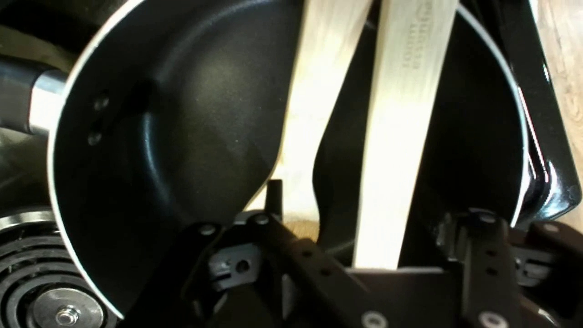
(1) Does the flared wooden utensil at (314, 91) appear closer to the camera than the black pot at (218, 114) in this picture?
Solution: yes
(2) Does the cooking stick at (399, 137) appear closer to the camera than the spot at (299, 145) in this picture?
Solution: yes
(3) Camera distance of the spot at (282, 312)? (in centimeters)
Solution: 10.0 centimeters
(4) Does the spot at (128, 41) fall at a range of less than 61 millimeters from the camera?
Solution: no
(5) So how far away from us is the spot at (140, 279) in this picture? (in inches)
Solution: 7.2 inches
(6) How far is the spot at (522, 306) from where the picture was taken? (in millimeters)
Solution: 75 millimeters
